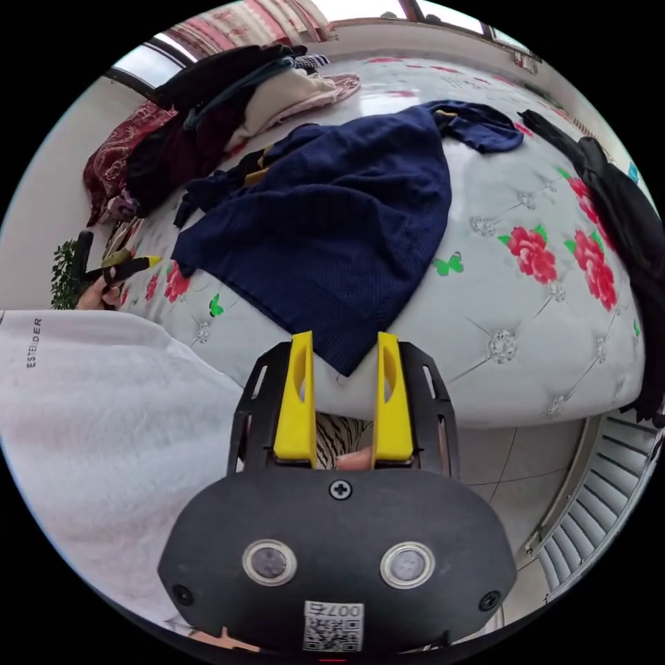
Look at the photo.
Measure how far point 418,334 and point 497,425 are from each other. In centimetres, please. It comes to 15.1 cm.
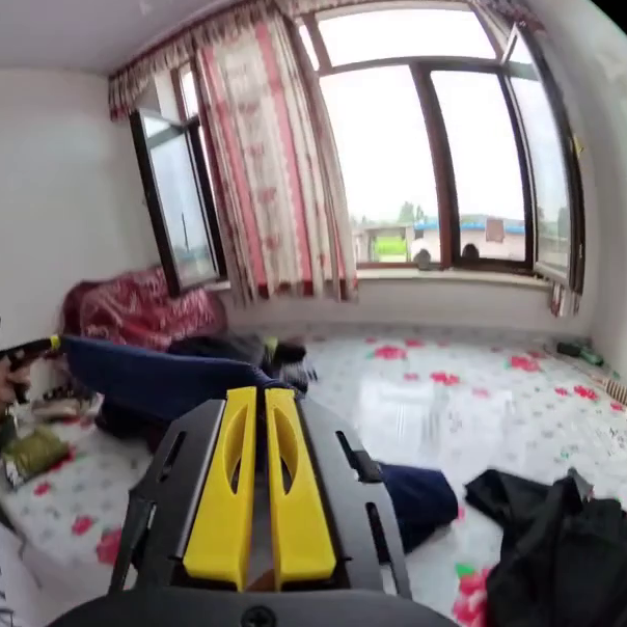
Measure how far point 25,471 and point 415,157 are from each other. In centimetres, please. It comes to 328.6 cm.
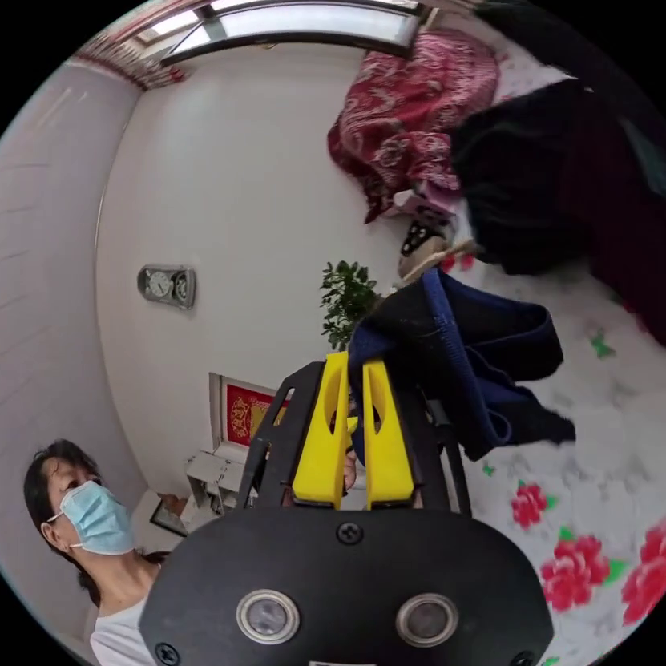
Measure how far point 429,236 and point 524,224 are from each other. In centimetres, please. It comes to 74.5 cm.
